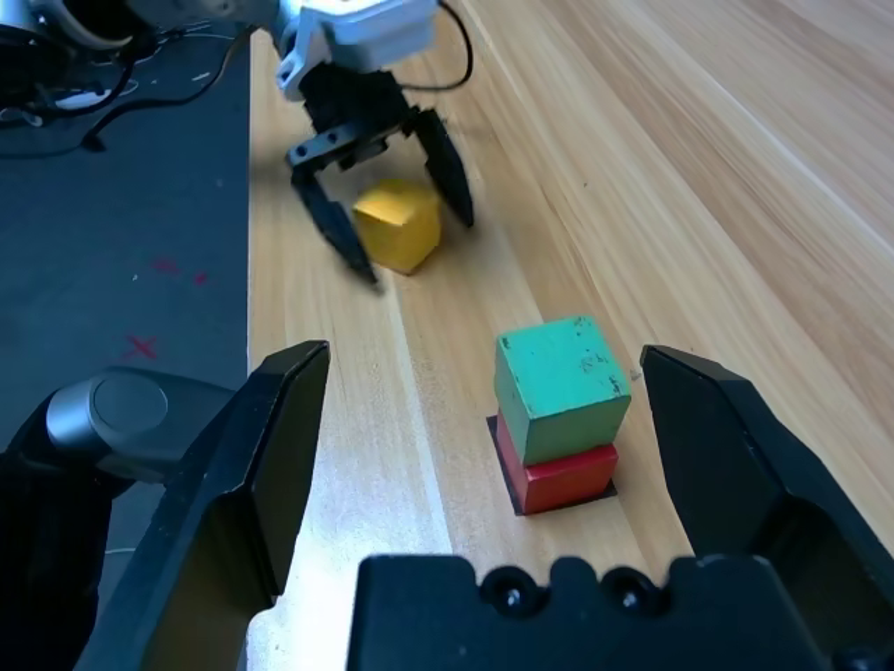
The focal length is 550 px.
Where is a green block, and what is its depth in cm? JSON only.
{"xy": [560, 383], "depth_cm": 19.9}
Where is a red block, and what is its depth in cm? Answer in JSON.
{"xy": [576, 478], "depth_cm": 22.8}
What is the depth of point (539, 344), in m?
0.21
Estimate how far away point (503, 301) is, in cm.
32.8
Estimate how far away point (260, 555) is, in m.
0.09
